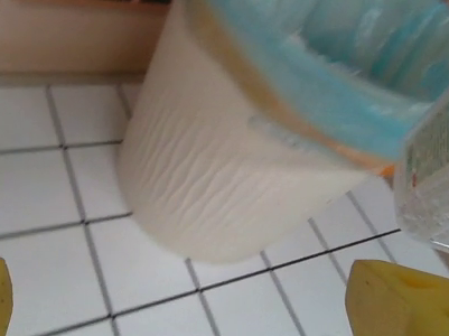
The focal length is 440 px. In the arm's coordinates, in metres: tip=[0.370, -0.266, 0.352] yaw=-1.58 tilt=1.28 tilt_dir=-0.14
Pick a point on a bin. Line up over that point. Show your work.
Bin: pixel (305, 52)
Where the gripper would land: below the image
Offset right in the image ≈ 0.097 m
Offset up in the image ≈ 0.176 m
Image right, in the arm's axes = (cos(yaw), sin(yaw)) = (cos(-1.58), sin(-1.58)) = (-0.009, -1.000)
Image up, in the arm's axes = (-sin(yaw), cos(yaw)) = (1.000, -0.009)
Move = offset right × image right + offset up × image up = 0.097 × (-0.009, -1.000) + 0.176 × (1.000, -0.009) = (0.175, -0.099) m
New position = tip + move = (0.370, -0.266) + (0.175, -0.099) = (0.545, -0.365) m
Length of the move = √(0.175² + (-0.099)²) = 0.201 m
Lined up before moving (within 0.02 m)? 0.201 ≥ 0.02, so no
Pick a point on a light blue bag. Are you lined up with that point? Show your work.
Light blue bag: pixel (352, 43)
Where the gripper would land: below the image
Offset right in the image ≈ 0.247 m
Offset up in the image ≈ 0.353 m
Image right, in the arm's axes = (cos(yaw), sin(yaw)) = (cos(-1.58), sin(-1.58)) = (-0.009, -1.000)
Image up, in the arm's axes = (-sin(yaw), cos(yaw)) = (1.000, -0.009)
Move = offset right × image right + offset up × image up = 0.247 × (-0.009, -1.000) + 0.353 × (1.000, -0.009) = (0.351, -0.250) m
New position = tip + move = (0.370, -0.266) + (0.351, -0.250) = (0.721, -0.516) m
Length of the move = √(0.351² + (-0.250)²) = 0.431 m
Lined up (within 0.02 m)? 0.431 ≥ 0.02, so no
